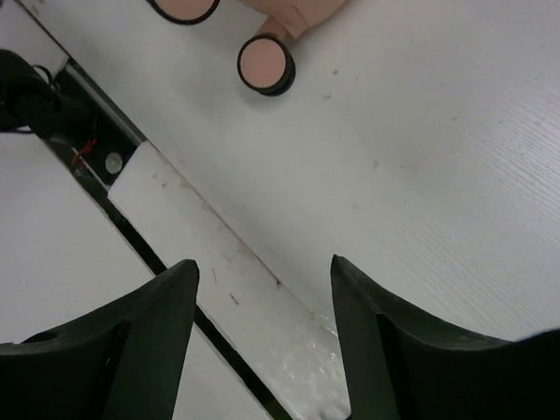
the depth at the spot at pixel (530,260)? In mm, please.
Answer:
318 millimeters
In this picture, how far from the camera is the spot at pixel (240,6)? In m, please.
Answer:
0.439 meters
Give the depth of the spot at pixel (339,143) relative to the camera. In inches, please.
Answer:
15.2 inches
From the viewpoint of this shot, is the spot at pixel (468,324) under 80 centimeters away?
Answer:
yes
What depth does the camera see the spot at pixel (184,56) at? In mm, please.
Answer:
467 millimeters
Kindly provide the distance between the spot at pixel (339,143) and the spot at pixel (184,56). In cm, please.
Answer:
23.4 centimeters
